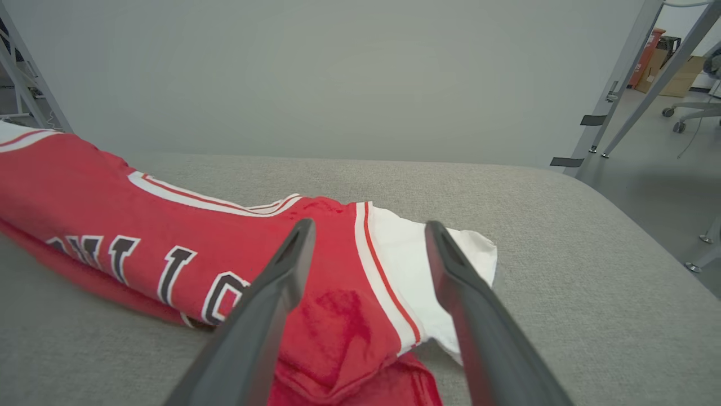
<question>Quick check: how far is point (142,339) from point (349,95) (cm)? Tell me briefly.</question>
<answer>Roughly 47.9 centimeters in a straight line.</answer>
<question>How far away does point (660,174) sit from the point where this was shot (cm)? Tell me briefly.</question>
<answer>117.1 centimeters.</answer>
<question>How much farther from the viewer is point (593,158) than point (288,378) (cm)? Answer in a sentence.</question>
<answer>That's about 114.9 centimeters.</answer>
